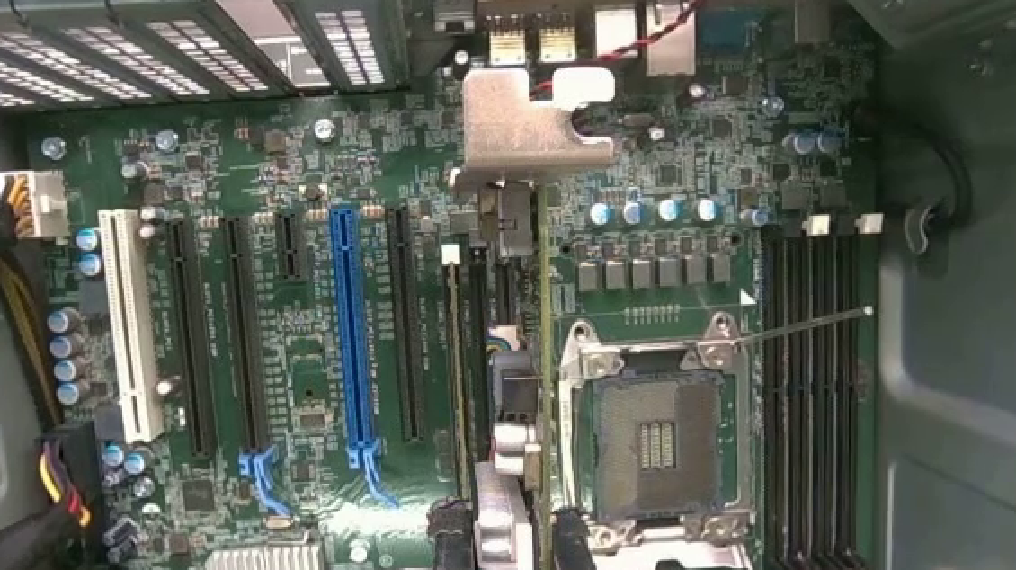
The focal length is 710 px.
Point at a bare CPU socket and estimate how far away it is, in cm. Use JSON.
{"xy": [648, 436], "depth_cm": 28.1}
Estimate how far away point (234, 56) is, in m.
0.21
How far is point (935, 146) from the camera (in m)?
0.24
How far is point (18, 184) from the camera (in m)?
0.24
